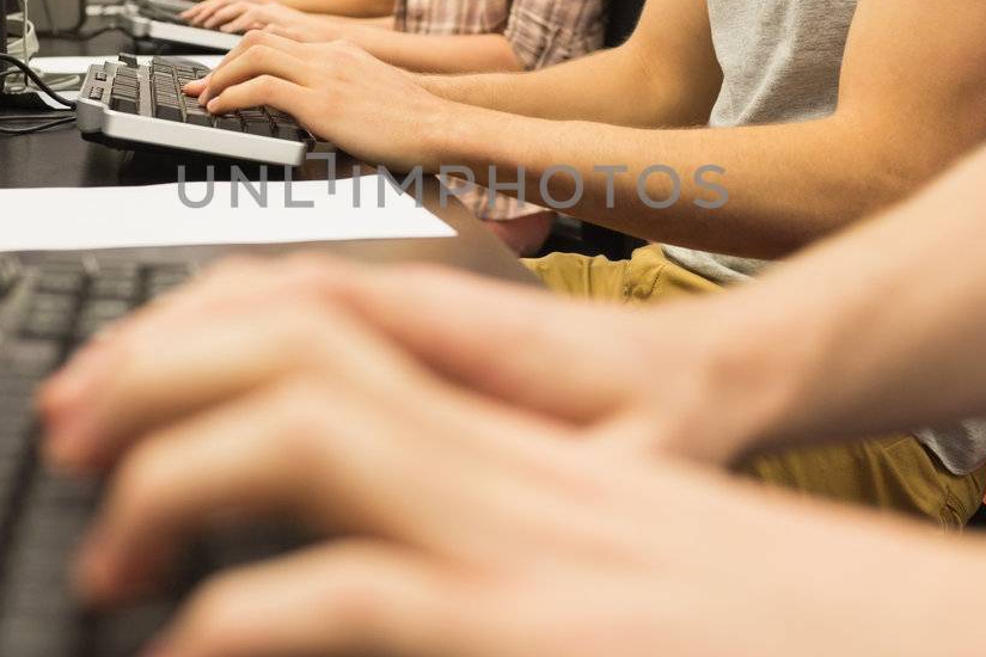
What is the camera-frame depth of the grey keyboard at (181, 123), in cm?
101.5
